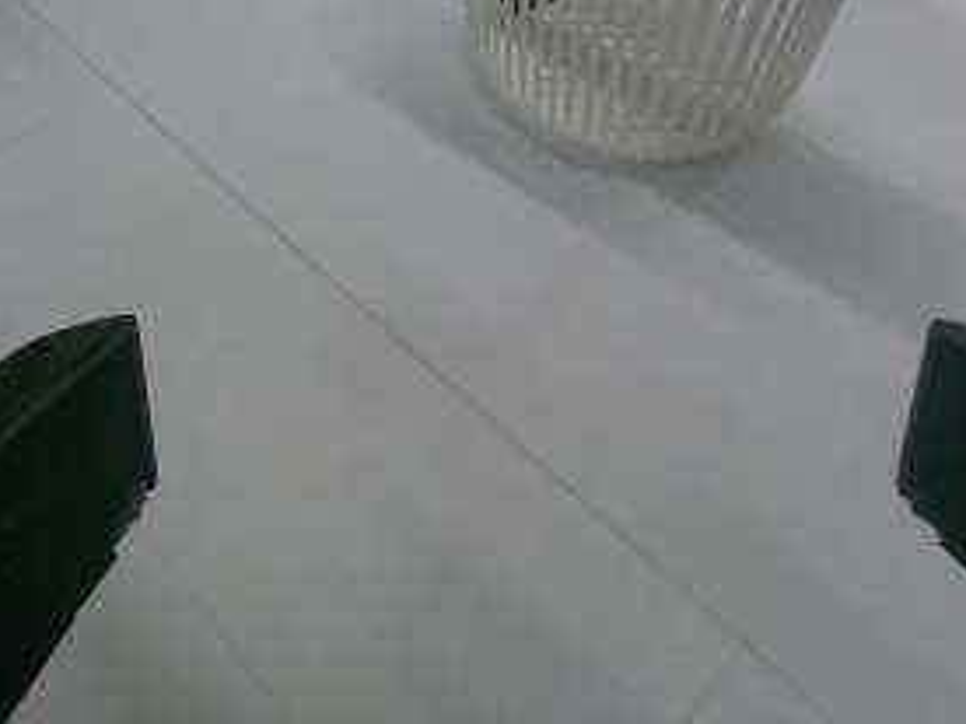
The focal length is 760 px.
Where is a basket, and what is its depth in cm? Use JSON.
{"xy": [649, 19], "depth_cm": 21.2}
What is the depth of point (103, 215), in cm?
27.5
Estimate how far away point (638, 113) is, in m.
0.244
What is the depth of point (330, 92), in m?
0.300
